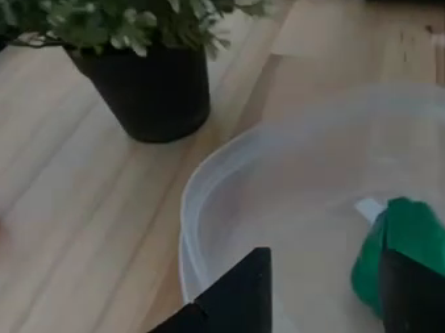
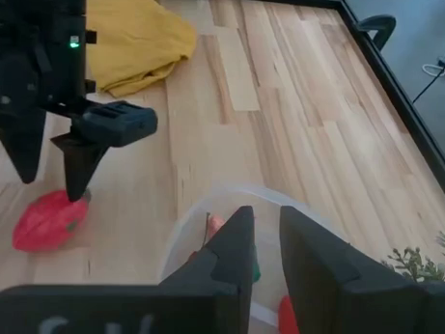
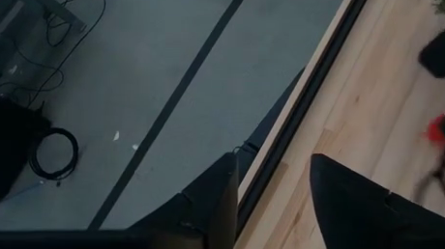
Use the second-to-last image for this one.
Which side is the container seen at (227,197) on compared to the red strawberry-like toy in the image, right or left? right
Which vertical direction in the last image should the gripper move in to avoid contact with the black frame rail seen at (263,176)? up
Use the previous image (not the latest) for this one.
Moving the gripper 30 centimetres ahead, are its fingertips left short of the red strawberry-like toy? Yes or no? no
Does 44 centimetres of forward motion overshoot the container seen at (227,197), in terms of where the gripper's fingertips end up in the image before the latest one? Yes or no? yes
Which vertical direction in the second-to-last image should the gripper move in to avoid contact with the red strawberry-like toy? up
